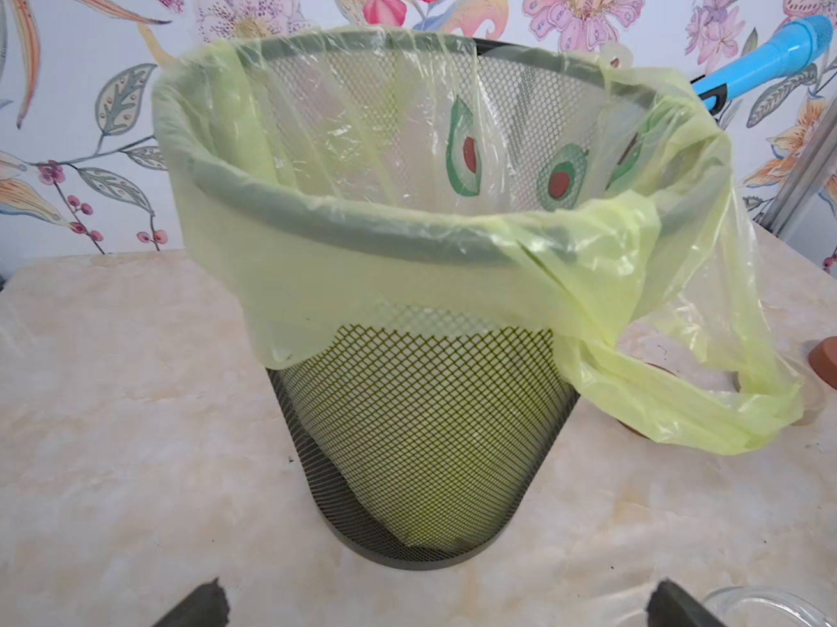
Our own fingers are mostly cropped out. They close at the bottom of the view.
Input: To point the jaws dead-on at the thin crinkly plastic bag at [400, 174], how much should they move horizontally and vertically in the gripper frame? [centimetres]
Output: Left by 2.6 centimetres / up by 6.5 centimetres
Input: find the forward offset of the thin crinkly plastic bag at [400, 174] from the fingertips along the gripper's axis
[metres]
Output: Approximately 0.252 metres
